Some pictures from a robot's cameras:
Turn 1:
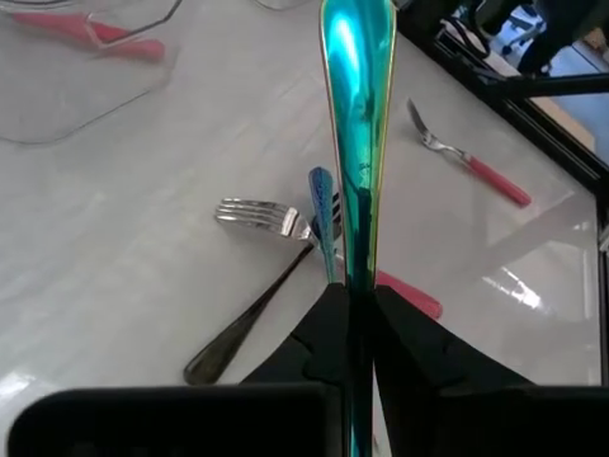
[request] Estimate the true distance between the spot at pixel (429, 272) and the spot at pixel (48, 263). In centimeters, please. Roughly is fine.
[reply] ~29 cm
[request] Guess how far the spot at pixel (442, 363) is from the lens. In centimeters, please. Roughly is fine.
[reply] ~6 cm
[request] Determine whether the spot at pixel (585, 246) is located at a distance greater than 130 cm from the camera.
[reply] Nope
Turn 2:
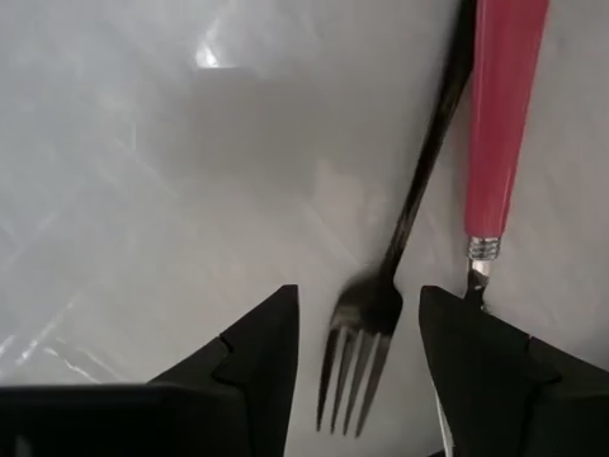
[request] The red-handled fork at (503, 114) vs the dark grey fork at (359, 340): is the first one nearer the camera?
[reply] Yep
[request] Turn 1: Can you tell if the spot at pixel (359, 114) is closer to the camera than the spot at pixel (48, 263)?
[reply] Yep
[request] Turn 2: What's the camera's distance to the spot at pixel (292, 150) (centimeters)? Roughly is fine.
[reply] ~17 cm
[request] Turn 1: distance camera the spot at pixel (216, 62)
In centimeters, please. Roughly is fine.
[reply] ~39 cm
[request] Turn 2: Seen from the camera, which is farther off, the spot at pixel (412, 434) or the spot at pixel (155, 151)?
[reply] The spot at pixel (412, 434)
